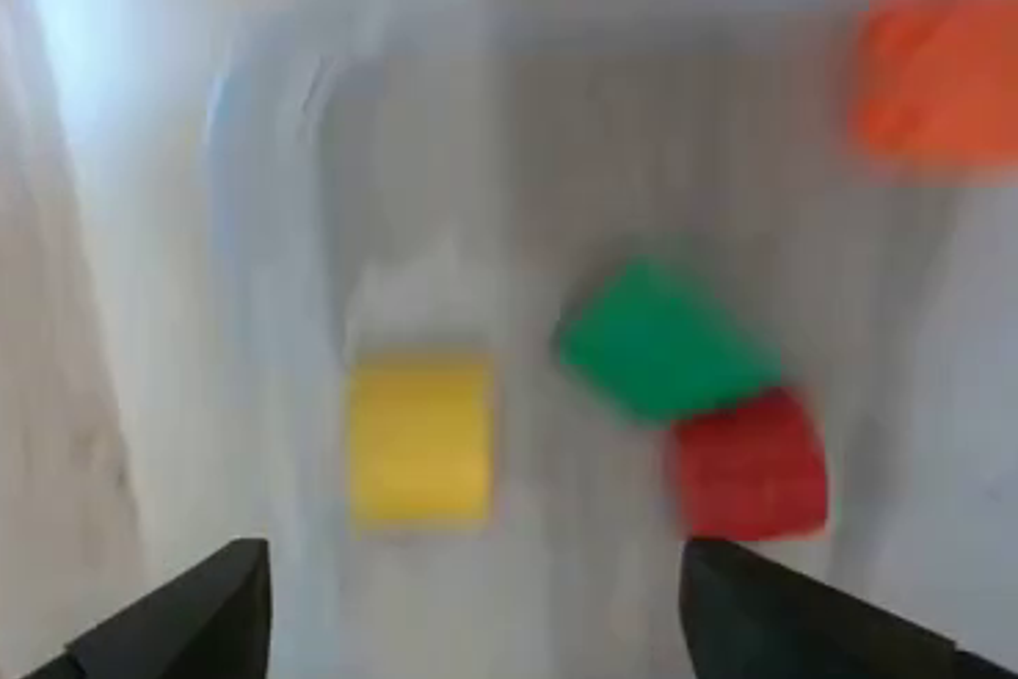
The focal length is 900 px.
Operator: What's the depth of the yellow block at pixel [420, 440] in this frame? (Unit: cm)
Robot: Depth: 19.5 cm.
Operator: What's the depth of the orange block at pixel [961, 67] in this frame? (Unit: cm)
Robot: Depth: 15.8 cm.
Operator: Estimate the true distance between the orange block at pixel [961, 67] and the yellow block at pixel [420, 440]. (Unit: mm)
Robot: About 122 mm apart.
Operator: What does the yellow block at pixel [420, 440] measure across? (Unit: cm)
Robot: About 3.2 cm.
